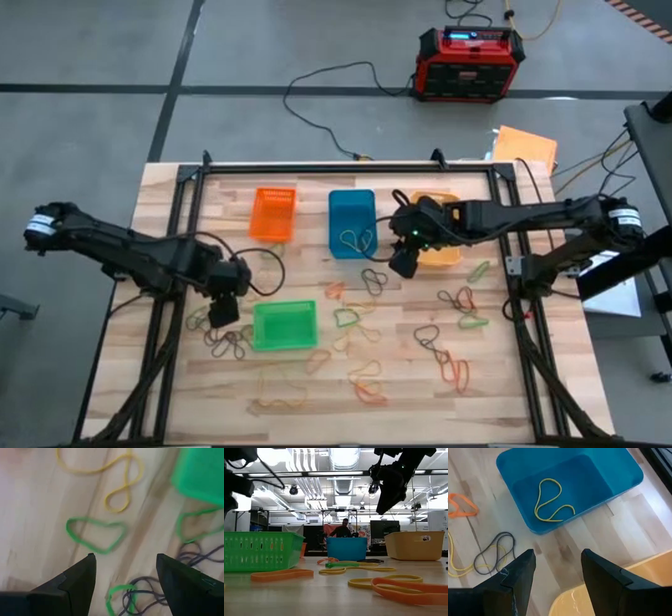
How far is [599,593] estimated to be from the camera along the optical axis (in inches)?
3.22

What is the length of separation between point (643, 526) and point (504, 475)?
0.830 feet

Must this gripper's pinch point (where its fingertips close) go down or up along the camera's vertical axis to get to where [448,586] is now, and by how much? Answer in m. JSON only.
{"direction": "down", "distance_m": 0.064}

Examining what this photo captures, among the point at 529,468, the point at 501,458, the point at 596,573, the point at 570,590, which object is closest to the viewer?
the point at 596,573

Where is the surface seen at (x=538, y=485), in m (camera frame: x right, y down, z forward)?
(-0.039, -0.083, 0.268)

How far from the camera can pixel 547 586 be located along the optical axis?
23.6 cm

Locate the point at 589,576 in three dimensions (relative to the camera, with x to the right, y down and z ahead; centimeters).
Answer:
(1.7, 2.6, 9.3)

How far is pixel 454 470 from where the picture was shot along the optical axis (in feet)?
0.826

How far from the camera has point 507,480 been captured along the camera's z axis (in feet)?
0.777

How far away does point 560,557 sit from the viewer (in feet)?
0.817

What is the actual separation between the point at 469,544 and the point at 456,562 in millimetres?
32

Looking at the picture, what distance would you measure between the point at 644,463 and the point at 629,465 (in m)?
0.108

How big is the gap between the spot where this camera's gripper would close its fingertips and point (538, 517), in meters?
0.152

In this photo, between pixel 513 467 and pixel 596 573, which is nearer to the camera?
pixel 596 573

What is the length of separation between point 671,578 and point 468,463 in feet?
1.264

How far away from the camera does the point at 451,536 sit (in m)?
0.227

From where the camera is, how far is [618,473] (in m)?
0.261

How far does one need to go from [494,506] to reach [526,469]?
8.4 cm

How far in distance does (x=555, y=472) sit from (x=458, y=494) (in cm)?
17.4

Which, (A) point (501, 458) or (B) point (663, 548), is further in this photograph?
(B) point (663, 548)

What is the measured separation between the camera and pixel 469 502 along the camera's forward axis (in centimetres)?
24.3

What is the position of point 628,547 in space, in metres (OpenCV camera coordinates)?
(0.116, 0.027, 0.272)

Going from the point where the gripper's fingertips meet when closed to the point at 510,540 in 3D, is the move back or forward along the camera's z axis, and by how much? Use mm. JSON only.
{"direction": "forward", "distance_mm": 132}

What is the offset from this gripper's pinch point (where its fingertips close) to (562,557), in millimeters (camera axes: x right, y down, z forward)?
(3, 23, 140)

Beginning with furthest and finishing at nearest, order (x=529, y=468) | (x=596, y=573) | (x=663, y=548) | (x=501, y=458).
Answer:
(x=663, y=548)
(x=529, y=468)
(x=501, y=458)
(x=596, y=573)

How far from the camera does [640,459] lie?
0.319m
